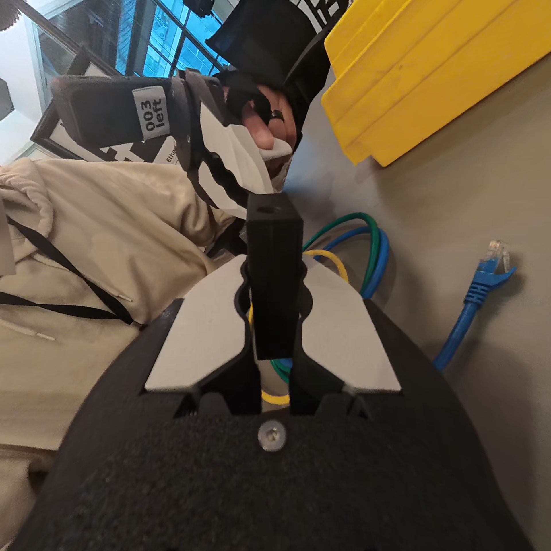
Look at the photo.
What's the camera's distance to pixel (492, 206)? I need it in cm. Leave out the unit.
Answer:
15.2
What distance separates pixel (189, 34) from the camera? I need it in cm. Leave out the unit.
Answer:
388.2
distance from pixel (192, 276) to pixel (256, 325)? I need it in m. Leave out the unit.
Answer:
0.396
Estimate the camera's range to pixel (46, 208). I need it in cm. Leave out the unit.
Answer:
32.9
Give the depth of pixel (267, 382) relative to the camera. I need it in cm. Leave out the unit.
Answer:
23.6
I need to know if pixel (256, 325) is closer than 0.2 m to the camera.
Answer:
Yes
